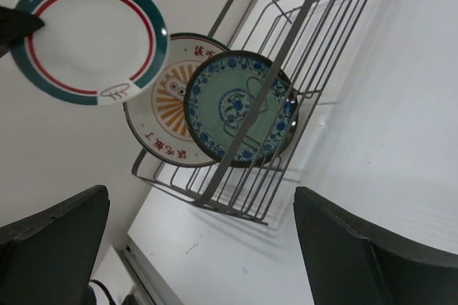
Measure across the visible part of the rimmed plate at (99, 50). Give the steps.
Actual span ≈ 15.2 cm
Opposite edges: (37, 31), (167, 46)
Span in pixels = √((167 - 37)² + (46 - 31)²) = 131 px
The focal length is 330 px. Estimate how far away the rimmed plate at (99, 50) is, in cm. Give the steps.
Distance = focal length · actual span / span in pixels = 330 · 15.2 / 131 = 38.3 cm
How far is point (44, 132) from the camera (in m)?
0.63
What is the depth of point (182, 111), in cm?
48.5
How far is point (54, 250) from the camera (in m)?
0.10
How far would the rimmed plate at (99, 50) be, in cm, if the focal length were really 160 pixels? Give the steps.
Distance = focal length · actual span / span in pixels = 160 · 15.2 / 131 = 18.6 cm
